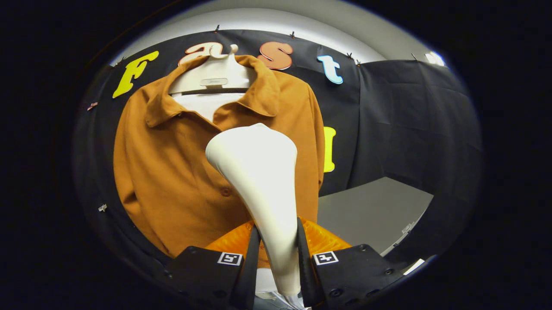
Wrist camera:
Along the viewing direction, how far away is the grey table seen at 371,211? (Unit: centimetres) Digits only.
33.8
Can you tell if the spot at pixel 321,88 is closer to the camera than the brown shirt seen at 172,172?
no
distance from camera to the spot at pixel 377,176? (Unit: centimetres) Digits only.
87.3
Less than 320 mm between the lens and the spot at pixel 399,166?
no
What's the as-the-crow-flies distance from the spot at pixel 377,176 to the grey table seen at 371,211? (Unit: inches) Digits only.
28.0
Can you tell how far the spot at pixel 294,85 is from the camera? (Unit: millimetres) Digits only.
227
